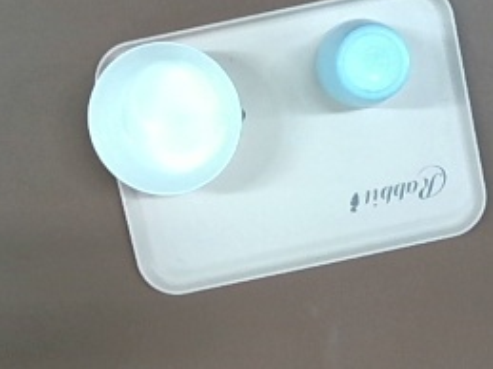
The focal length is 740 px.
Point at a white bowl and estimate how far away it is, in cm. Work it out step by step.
Location: (166, 101)
Opposite edges: (88, 118), (240, 118)
Size in the image = 240 - 88 = 152 px
Real size ~ 11.8 cm
Depth = focal length * real size / size in the image = 740 * 11.8 / 152 = 57.4 cm
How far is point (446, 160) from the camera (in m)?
0.636
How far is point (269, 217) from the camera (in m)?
0.638
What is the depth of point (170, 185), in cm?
59.4
